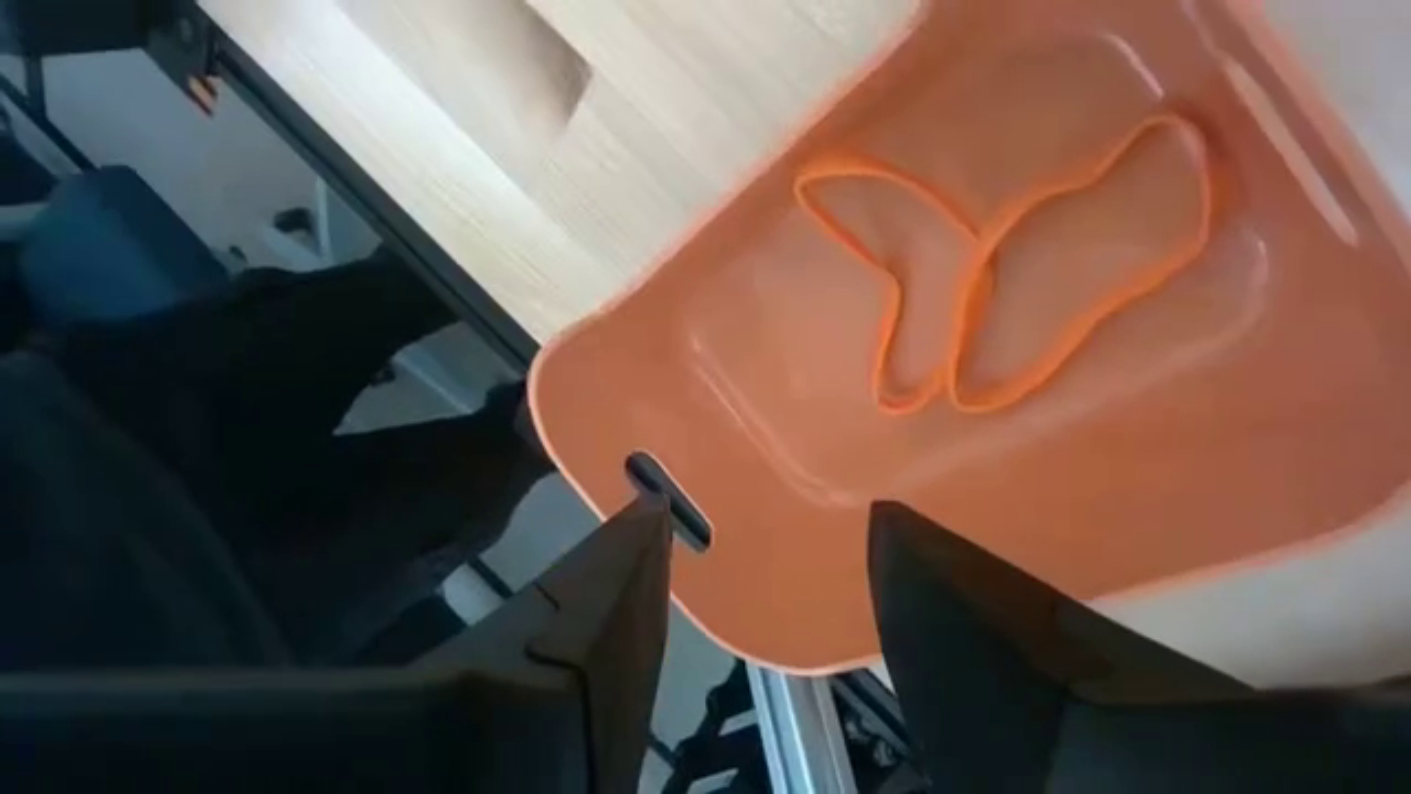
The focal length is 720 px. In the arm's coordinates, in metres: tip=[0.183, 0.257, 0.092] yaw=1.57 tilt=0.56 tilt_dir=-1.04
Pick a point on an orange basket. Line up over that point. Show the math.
Orange basket: at (1030, 318)
Where the gripper would land: (927, 284)
Offset right in the image ≈ 0.025 m
Offset up in the image ≈ -0.002 m
Image right, in the arm's axes = (cos(yaw), sin(yaw)) = (cos(1.57), sin(1.57)) = (0.001, 1.000)
Image up, in the arm's axes = (-sin(yaw), cos(yaw)) = (-1.000, 0.001)
Move = offset right × image right + offset up × image up = 0.025 × (0.001, 1.000) + (-0.002) × (-1.000, 0.001) = (0.002, 0.025) m
Target = tip + move = (0.183, 0.257) + (0.002, 0.025) = (0.185, 0.282) m
Distance to move = √(0.002² + 0.025²) = 0.025 m
Lined up before moving (within 0.02 m)? 0.025 ≥ 0.02, so no
